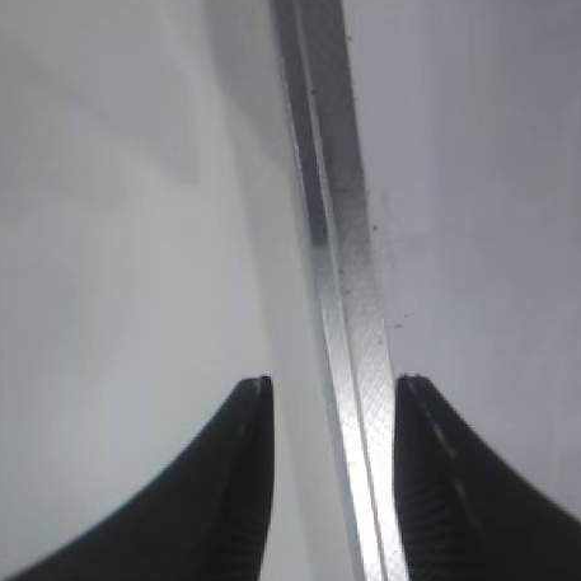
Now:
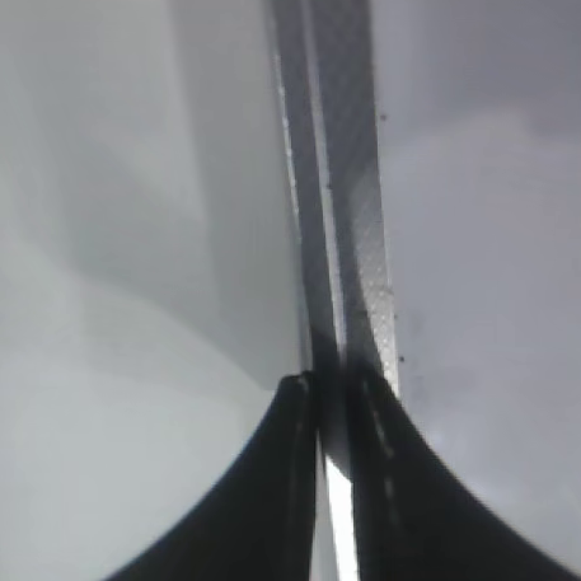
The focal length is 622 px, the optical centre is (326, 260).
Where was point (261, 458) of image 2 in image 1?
on the gripper
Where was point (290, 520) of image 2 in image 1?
on the gripper
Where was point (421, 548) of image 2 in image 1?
on the gripper
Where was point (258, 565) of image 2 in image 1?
on the gripper
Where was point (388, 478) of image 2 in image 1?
on the gripper
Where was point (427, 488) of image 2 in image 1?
on the gripper
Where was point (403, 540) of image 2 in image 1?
on the gripper
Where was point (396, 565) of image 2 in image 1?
on the gripper
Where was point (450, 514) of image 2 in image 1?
on the gripper
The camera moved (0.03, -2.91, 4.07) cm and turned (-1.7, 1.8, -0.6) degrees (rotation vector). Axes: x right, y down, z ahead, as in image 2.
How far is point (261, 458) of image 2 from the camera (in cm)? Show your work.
Same point in image 1: it moves with the camera, so can't triangulate
Depth ≈ 8.6 cm
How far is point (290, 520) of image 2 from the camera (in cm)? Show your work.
Same point in image 1: it moves with the camera, so can't triangulate
Depth ≈ 7.2 cm
